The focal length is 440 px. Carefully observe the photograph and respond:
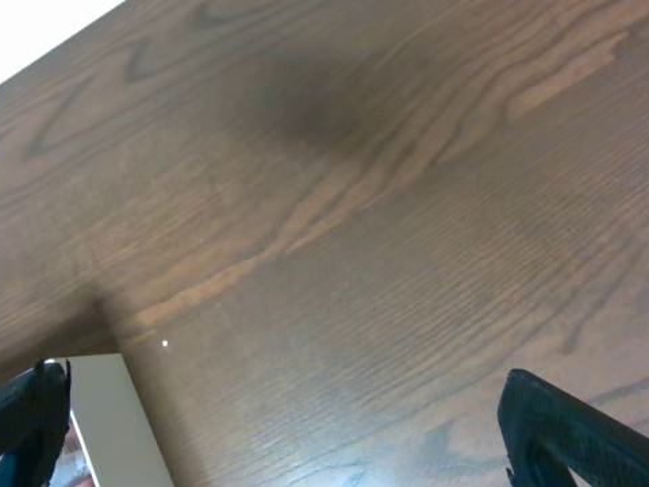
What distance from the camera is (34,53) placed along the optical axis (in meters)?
0.47

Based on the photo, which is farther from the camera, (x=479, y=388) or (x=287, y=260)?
(x=287, y=260)

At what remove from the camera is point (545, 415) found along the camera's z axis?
0.08m

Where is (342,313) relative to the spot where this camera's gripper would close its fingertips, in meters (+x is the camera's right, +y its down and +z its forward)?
(0.024, 0.024, 0.280)

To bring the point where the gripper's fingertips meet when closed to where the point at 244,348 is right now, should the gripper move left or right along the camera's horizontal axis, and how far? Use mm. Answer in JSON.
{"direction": "left", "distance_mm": 61}

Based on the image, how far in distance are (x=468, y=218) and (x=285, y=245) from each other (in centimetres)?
15.6

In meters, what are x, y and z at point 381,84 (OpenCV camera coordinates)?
(0.052, -0.147, 0.411)

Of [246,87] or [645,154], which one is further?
[246,87]

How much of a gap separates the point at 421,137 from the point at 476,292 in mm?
142

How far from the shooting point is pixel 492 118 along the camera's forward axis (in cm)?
39.2

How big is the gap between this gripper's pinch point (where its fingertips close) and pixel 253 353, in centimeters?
29.3

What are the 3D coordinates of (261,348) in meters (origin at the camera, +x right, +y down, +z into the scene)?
(-0.055, 0.091, 0.376)

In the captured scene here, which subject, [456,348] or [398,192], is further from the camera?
[398,192]

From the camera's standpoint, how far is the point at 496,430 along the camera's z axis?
0.34m

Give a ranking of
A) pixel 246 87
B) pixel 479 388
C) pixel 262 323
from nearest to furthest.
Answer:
1. pixel 479 388
2. pixel 262 323
3. pixel 246 87

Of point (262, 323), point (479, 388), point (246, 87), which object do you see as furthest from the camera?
point (246, 87)

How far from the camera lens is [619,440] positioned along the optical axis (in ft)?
0.23

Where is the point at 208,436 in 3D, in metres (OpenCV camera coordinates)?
(-0.099, 0.165, 0.367)

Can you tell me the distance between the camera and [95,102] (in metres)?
0.45

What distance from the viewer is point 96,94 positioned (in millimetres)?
450

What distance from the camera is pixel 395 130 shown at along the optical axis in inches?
15.76

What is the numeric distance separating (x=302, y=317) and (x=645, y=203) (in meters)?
0.28

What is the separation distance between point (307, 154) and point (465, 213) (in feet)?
0.48

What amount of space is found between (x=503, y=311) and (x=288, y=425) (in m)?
0.20

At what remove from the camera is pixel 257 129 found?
0.42m

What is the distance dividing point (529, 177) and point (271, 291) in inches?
9.30

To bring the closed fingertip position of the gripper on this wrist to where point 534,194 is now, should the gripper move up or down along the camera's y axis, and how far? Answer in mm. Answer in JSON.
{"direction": "up", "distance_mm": 75}
